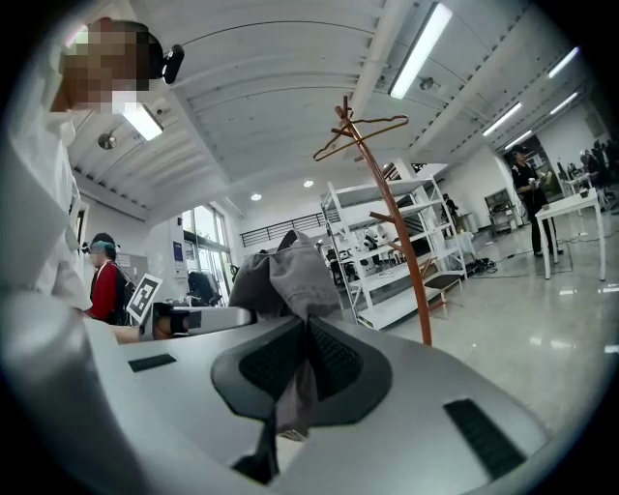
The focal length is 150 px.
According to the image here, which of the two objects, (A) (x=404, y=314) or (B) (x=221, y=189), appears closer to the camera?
(A) (x=404, y=314)

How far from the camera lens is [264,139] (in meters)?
1.758

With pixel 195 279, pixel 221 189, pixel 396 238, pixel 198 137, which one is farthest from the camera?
pixel 396 238

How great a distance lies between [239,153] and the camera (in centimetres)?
182.8

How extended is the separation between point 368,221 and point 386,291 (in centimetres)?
132.0

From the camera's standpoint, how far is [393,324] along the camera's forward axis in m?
1.702

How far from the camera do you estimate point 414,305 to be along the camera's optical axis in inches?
62.96

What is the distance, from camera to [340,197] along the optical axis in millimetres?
1912

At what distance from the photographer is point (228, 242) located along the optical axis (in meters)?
6.406

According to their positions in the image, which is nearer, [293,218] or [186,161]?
[186,161]

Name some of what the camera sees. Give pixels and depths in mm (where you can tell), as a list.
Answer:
- coat rack [398, 228]: 442 mm
- cap [287, 275]

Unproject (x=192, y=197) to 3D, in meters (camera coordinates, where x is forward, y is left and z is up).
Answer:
(2.029, 1.986, 0.807)

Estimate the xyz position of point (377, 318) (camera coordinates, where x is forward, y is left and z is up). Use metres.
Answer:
(1.680, -0.884, -0.958)

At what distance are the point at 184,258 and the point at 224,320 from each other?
164.27 inches

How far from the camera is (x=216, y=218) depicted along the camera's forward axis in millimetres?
6052

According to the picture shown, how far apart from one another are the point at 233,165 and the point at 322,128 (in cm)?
150.1

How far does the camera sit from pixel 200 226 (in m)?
4.655

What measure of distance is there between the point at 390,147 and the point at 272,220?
5.505 m
